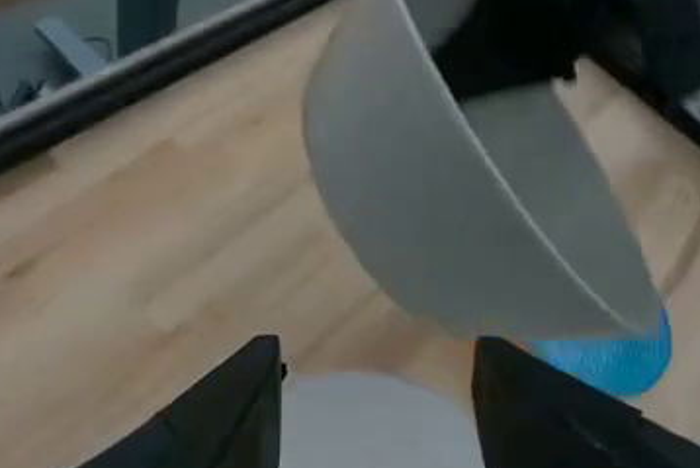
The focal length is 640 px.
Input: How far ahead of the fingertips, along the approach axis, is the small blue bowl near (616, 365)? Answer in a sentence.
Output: Moving straight along its axis, the tool tip reaches the level of the small blue bowl near (616, 365) after 11.9 inches.
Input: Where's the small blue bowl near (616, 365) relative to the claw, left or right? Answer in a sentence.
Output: Compared with the jaws, the small blue bowl near (616, 365) is off to the right.
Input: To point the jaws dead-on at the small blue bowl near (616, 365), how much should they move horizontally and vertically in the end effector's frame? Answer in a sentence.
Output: To line the gripper up with the small blue bowl near (616, 365) in its own frame, it should move 7.5 inches right and 6.7 inches down.
